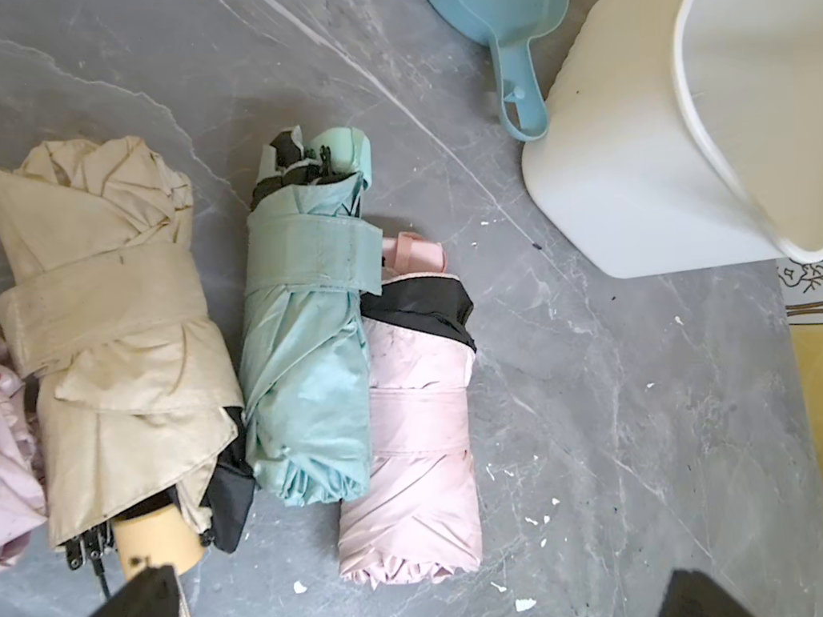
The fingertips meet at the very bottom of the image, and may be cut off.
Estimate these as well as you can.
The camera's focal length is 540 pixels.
(1) What depth would a depth sensor at the camera report for the pink umbrella at [411, 536]?
Solution: 247 millimetres
(2) What depth would a depth sensor at the camera report for the beige fabric umbrella at [102, 313]?
Solution: 192 millimetres
(3) Follow the gripper's pointing line: does it get within 50 millimetres of the beige fabric umbrella at [102, 313]? Return a boolean.
Solution: False
